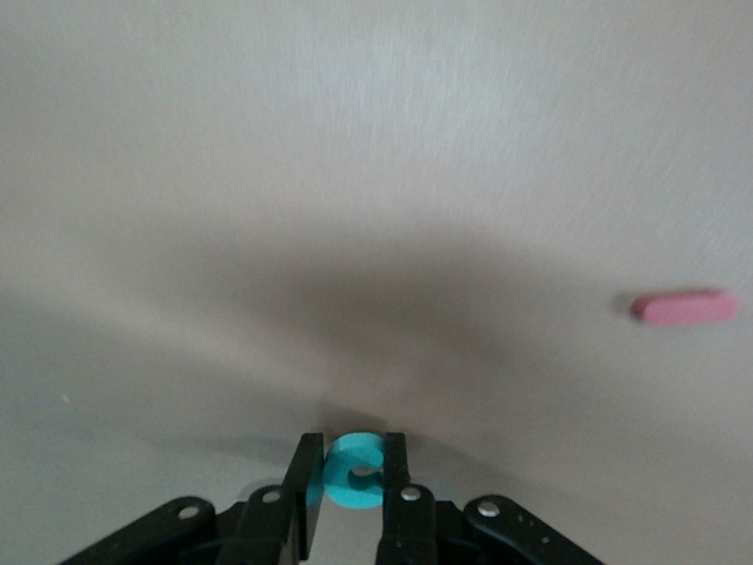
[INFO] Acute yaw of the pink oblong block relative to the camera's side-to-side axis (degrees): 4
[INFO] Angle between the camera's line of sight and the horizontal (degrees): 78
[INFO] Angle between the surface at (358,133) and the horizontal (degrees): 0
